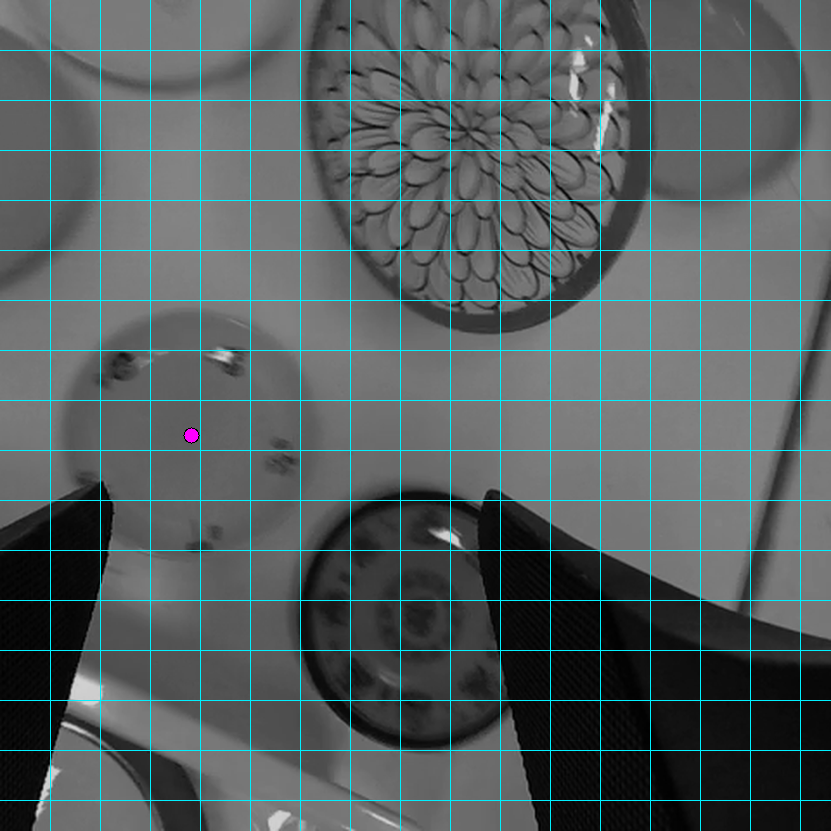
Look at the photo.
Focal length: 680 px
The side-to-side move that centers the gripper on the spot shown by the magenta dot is 74 mm to the left.
